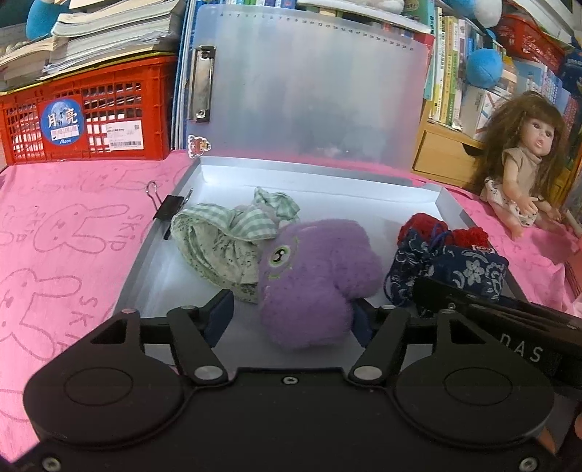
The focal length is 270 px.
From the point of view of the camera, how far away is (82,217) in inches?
8.64

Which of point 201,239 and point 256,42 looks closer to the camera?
point 201,239

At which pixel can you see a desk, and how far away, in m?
(73, 232), 0.200 m

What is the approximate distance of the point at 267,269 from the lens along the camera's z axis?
141mm

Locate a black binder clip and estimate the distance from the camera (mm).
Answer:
(167, 207), 202 mm

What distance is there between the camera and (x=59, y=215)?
0.215m

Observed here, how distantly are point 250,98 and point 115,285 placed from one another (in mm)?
266

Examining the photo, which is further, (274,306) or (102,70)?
(102,70)

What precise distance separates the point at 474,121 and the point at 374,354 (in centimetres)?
48.6

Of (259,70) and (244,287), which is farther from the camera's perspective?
(259,70)

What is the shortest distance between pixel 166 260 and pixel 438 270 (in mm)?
195

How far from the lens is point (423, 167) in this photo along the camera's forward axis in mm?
404

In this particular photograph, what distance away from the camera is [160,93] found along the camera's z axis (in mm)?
290

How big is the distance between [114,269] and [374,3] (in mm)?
463

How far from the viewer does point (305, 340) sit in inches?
4.92

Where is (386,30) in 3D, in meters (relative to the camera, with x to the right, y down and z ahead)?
(0.131, -0.270, 0.278)

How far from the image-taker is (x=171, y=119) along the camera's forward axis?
33.4 centimetres

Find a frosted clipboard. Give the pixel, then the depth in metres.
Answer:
(309, 84), 0.318 metres

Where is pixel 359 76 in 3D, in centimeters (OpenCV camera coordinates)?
(9.4, -20.5, 31.5)

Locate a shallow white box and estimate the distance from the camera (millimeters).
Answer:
[218,174], 292 millimeters

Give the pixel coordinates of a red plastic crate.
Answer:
(120, 91)

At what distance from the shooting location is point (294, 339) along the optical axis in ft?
0.411
